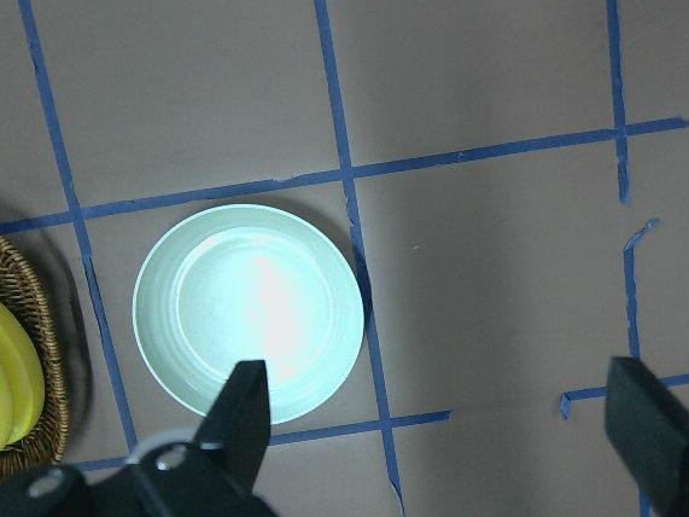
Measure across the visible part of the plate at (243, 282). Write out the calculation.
True size ≈ 19.5 cm
Edges: (134, 297), (362, 326)
Size in the image = √((362 - 134)² + (326 - 297)²) = 230 px
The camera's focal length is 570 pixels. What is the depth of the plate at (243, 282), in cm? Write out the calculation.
Distance from the camera = focal length × true size / size in the image = 570 × 19.5 / 230 = 48.3 cm
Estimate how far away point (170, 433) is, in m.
0.53
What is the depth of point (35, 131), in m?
0.47
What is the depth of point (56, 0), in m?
0.45
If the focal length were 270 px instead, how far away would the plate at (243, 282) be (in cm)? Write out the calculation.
Distance from the camera = focal length × true size / size in the image = 270 × 19.5 / 230 = 22.9 cm
